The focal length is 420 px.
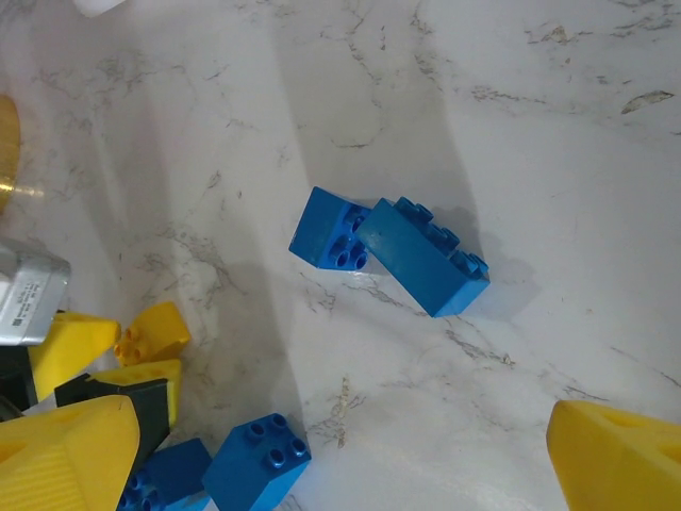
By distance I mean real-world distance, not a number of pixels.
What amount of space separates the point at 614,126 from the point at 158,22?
1.050 ft

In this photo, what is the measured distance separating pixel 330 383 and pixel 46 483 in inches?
5.97

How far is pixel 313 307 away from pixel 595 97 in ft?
0.501

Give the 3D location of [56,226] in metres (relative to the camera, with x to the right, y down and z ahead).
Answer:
(-0.265, -0.031, 0.389)

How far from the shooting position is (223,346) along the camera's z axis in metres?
0.254

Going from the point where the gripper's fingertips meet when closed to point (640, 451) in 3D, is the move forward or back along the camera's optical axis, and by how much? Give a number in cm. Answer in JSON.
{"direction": "back", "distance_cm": 2.6}

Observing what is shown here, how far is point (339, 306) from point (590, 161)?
0.406 feet

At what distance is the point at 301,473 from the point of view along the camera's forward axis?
8.49 inches

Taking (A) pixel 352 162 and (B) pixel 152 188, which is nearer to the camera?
(A) pixel 352 162

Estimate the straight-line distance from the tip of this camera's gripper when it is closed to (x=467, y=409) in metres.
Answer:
0.098

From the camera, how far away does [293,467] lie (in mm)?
199

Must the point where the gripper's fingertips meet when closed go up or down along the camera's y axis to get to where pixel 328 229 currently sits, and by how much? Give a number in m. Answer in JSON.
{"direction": "up", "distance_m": 0.049}

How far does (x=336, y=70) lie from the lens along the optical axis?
22.1 cm

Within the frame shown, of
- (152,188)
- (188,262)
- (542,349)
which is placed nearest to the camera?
(542,349)

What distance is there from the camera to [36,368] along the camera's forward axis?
24.6 cm

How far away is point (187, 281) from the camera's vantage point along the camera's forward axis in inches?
10.91

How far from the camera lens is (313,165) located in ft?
0.739

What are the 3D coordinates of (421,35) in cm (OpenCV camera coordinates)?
(3.8, -10.5, 19.5)

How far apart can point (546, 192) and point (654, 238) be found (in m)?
0.039

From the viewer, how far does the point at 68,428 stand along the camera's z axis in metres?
0.074

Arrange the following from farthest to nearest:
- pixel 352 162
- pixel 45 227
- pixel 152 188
pixel 45 227, pixel 152 188, pixel 352 162

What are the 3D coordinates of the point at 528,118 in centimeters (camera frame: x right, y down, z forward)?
(7.5, -5.6, 16.7)

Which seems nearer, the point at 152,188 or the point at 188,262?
the point at 188,262

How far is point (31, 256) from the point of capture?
0.604 ft

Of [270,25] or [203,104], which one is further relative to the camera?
[203,104]

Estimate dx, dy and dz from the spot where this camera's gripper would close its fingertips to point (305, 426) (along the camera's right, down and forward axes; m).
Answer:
(-0.018, 0.051, 0.124)

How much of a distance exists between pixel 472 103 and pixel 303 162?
93mm
